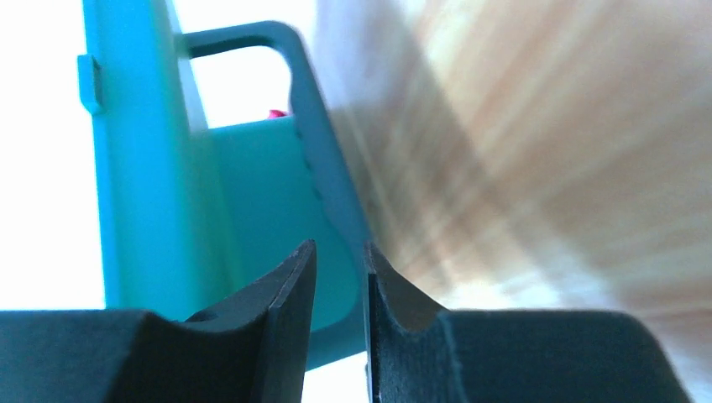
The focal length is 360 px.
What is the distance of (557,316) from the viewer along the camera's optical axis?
3.3 cm

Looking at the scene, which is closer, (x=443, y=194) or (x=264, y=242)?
(x=443, y=194)

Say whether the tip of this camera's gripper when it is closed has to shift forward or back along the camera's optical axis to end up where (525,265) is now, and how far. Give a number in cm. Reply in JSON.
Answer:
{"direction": "back", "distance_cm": 2.0}

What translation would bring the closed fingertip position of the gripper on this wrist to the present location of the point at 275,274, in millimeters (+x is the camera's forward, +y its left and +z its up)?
(-45, 16, -2)

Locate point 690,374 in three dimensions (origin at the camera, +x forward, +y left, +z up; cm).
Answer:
(8.5, -8.0, -4.1)

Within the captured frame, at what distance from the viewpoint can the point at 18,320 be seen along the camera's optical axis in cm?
3.3

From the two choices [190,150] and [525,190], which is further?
[190,150]

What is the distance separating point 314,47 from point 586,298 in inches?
10.99

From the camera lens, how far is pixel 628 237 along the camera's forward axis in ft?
0.299

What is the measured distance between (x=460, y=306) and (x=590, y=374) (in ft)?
0.522

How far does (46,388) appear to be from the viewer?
30 millimetres

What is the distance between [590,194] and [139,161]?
0.151 m

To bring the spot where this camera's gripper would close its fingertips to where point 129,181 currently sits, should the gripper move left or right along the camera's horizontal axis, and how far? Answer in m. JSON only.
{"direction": "left", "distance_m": 0.077}

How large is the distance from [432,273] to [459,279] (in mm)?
27

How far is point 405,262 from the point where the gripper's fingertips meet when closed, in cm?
9.5

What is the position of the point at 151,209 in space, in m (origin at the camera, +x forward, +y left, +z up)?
(0.132, 0.074, -0.004)

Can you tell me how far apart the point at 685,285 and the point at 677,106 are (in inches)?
1.59

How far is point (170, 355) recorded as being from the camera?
40 mm

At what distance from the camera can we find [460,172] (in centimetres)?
15.3

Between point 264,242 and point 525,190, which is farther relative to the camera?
point 264,242

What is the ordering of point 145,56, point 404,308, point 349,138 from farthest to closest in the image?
point 349,138 > point 145,56 > point 404,308

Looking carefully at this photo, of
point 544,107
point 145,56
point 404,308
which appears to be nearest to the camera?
point 404,308

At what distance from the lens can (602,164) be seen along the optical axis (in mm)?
93

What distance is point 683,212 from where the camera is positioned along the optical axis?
79 millimetres

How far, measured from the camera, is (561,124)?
102 mm

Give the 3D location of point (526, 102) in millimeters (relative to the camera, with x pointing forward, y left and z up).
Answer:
(112, -54, 30)

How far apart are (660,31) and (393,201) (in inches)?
6.42
